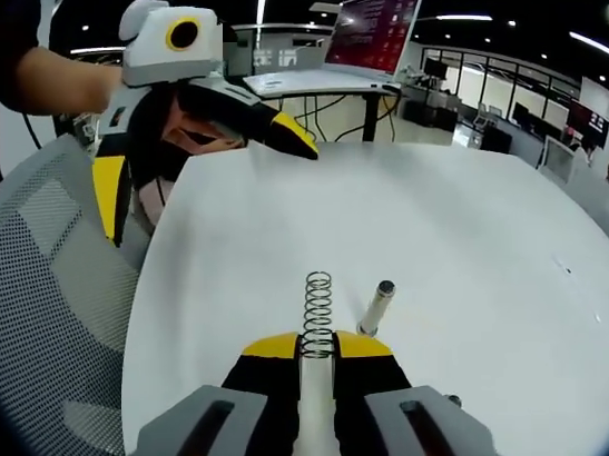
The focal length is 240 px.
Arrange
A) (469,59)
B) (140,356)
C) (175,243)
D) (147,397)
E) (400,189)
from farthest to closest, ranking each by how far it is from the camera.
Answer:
1. (469,59)
2. (400,189)
3. (175,243)
4. (140,356)
5. (147,397)

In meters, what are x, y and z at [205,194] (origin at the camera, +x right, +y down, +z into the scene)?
(-0.147, -0.051, 0.328)

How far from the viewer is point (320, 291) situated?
20.0 centimetres

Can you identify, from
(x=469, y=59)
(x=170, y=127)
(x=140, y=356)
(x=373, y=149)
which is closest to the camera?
(x=140, y=356)

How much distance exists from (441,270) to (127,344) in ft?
1.026

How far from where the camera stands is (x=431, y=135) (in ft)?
12.112

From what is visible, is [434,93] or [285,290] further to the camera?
[434,93]

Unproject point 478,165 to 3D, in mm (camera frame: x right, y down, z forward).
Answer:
(466, -172, 494)

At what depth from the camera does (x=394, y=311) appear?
0.183 meters

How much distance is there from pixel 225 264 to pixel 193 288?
1.64 inches

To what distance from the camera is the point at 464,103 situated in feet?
13.773

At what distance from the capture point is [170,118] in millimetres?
179

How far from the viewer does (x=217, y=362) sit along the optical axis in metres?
0.145

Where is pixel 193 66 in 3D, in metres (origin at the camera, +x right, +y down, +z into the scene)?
(-0.090, -0.131, 0.142)

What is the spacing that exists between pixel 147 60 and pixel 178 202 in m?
0.230

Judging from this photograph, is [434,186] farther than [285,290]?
Yes

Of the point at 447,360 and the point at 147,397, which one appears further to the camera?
the point at 447,360

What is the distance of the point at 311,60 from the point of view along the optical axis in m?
4.529

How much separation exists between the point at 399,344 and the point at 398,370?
10.7 cm

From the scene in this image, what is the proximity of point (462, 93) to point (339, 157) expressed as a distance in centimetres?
616.5

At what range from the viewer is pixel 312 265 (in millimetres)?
225

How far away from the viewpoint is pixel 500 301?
17.8 centimetres

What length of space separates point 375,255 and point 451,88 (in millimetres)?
6445
